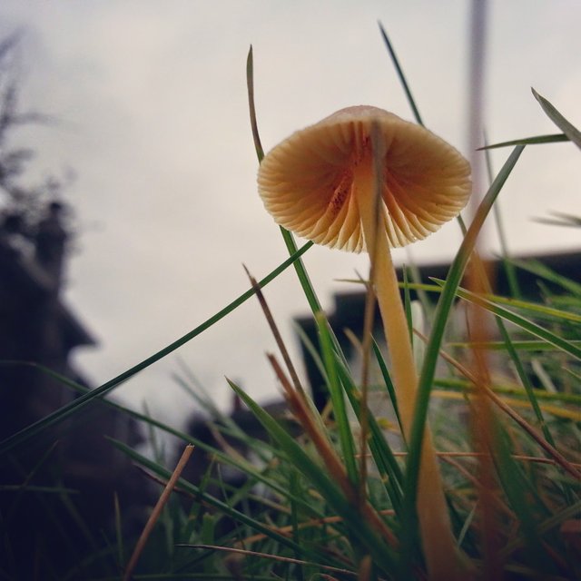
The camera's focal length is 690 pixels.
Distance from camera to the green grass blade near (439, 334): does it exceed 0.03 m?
Yes
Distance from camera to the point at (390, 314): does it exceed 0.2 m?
No
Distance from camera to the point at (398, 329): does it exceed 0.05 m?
Yes
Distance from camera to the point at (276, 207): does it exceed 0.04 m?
Yes
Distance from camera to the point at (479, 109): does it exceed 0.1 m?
No
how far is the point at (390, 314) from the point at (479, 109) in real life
They're about 3 cm apart.
